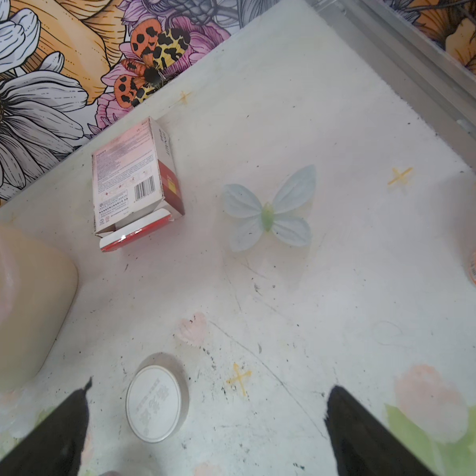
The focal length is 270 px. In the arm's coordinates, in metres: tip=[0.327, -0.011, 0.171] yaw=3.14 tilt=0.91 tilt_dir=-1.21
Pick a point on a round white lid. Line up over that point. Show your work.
Round white lid: at (152, 405)
Where the gripper would land: (284, 376)
Offset right in the image ≈ -0.126 m
Offset up in the image ≈ -0.027 m
Image right, in the arm's axes = (cos(yaw), sin(yaw)) = (cos(3.14), sin(3.14)) = (-1.000, 0.002)
Image up, in the arm's axes = (-sin(yaw), cos(yaw)) = (-0.002, -1.000)
Move = offset right * image right + offset up * image up = -0.126 * (-1.000, 0.002) + (-0.027) * (-0.002, -1.000) = (0.126, 0.027) m
Goal = tip + move = (0.327, -0.011) + (0.126, 0.027) = (0.453, 0.016) m
Distance to move = sqrt(0.126^2 + 0.027^2) = 0.129 m
Already lined up (within 0.02 m)? 0.129 >= 0.02, so no
